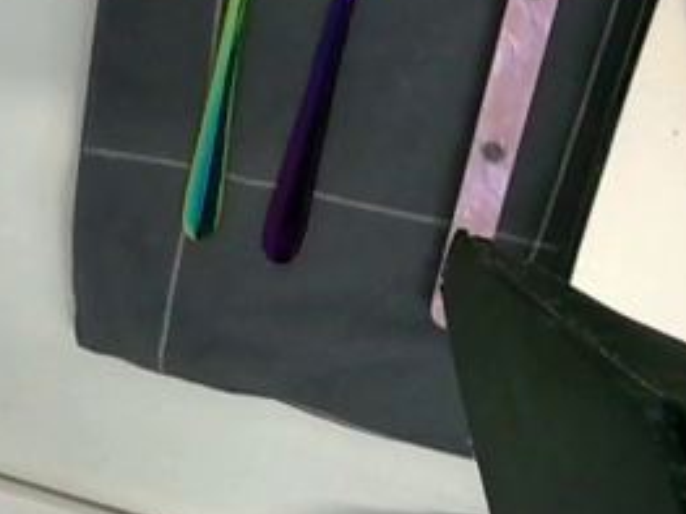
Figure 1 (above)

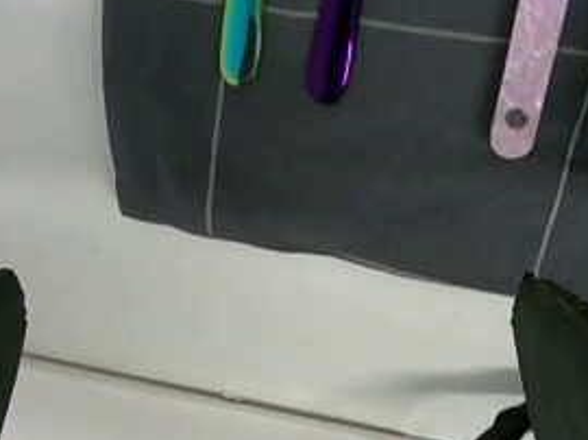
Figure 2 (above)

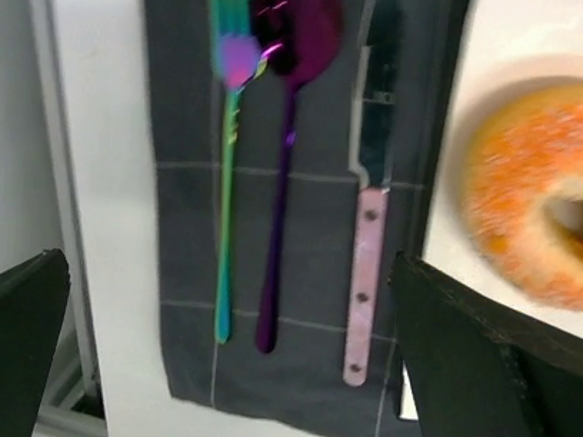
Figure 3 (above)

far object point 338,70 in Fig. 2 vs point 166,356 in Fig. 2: Point 166,356 in Fig. 2
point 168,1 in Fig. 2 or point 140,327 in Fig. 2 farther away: Point 140,327 in Fig. 2
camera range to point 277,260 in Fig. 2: 27.5 centimetres
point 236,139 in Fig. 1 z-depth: 29.2 centimetres
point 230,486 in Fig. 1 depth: 36.5 centimetres
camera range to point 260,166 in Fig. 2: 25.3 centimetres
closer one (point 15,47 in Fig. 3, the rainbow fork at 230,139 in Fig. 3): The rainbow fork at 230,139 in Fig. 3
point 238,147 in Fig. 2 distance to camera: 25.0 centimetres
